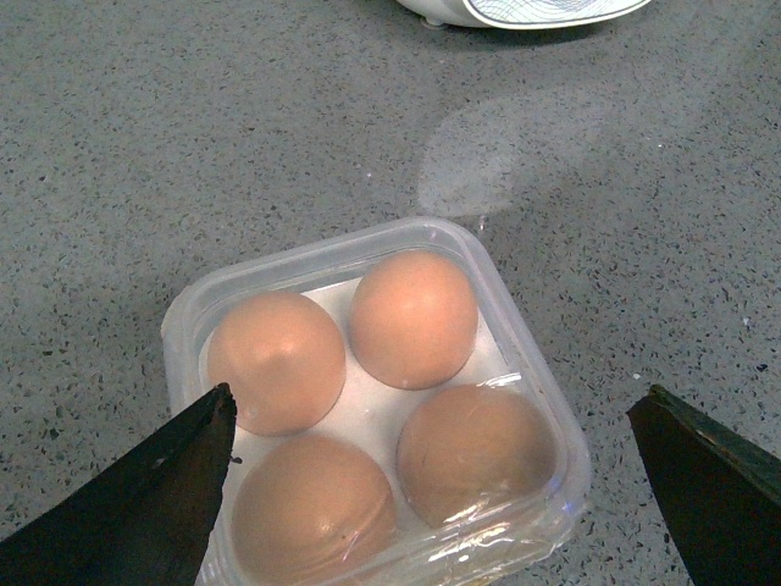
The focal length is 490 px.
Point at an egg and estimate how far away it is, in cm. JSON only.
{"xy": [277, 347], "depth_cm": 12.7}
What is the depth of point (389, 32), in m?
0.308
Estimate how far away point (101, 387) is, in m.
0.179
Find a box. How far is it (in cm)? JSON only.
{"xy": [481, 548], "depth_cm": 12.4}
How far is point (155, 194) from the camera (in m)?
0.228
